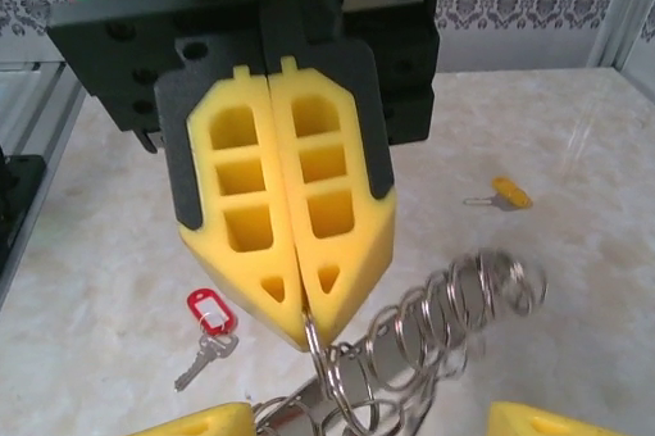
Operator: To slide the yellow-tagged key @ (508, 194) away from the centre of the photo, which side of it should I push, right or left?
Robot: left
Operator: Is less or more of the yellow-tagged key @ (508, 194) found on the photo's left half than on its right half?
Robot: less
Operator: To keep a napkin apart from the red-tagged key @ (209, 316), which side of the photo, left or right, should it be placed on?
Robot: right
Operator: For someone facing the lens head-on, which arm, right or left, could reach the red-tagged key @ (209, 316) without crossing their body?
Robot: right
